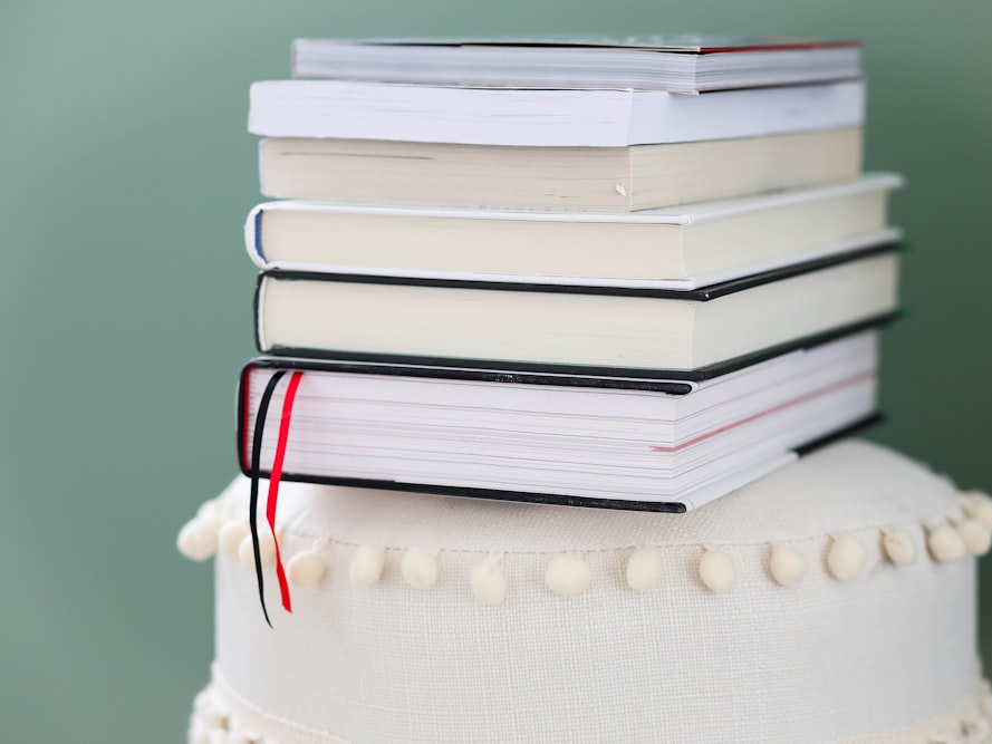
Question: real length of the black-covered book @ column 572, row 317?
[A] 0.367m
[B] 0.210m
[C] 0.120m
Answer: B

Question: Let me know the length of the book @ column 575, row 237.
[A] 0.425m
[B] 0.108m
[C] 0.214m
Answer: C

Question: Does the stack of books measure wider than 0.37m across?
[A] Yes
[B] No
Answer: B

Question: Find the distance between the black ribbon bookmark @ column 257, row 482 and the camera.
[A] 3.046m
[B] 0.338m
[C] 0.704m
[D] 1.464m
Answer: C

